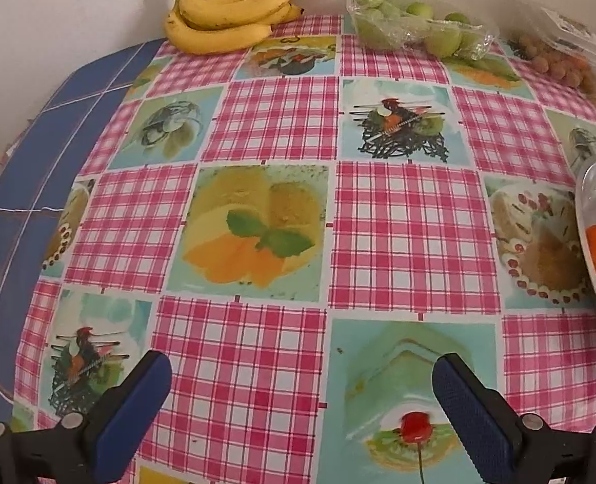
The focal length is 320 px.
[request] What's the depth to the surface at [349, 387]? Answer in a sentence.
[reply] Along the camera's viewing axis, the surface at [349, 387] is 170 millimetres out.
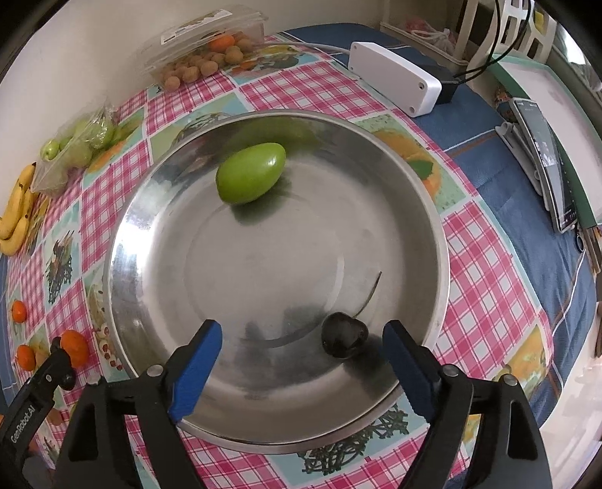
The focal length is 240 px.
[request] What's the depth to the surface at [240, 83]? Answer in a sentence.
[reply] Along the camera's viewing axis, the surface at [240, 83] is 227 millimetres out.
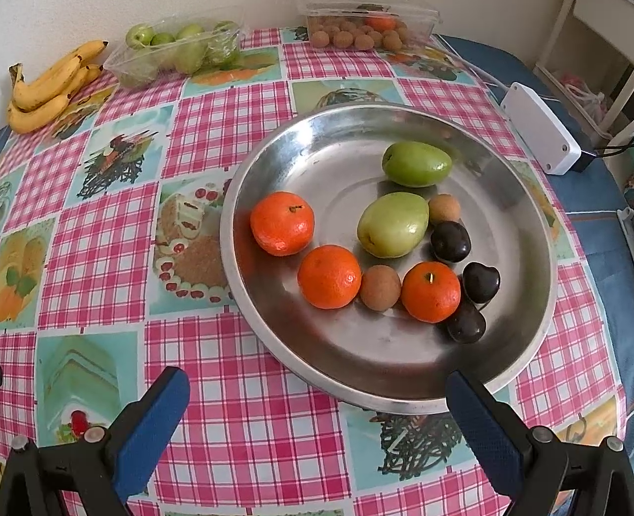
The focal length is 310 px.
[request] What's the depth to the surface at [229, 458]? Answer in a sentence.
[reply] Along the camera's viewing axis, the surface at [229, 458] is 141 millimetres out.
